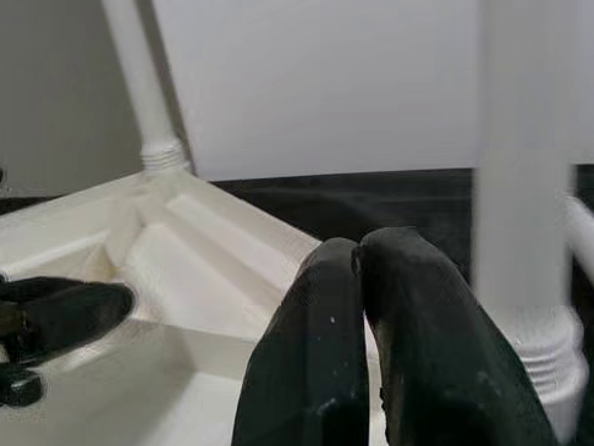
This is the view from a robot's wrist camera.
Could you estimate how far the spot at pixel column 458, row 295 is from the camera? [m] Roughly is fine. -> The spot at pixel column 458, row 295 sits about 0.07 m away.
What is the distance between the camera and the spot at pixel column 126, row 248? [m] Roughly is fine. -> Approximately 0.51 m.
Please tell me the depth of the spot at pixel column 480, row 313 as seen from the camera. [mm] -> About 68 mm from the camera.
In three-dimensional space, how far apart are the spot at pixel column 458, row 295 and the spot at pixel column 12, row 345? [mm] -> About 211 mm, straight-line.
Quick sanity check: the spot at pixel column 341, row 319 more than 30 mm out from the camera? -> Yep
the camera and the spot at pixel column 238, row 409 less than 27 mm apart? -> Nope
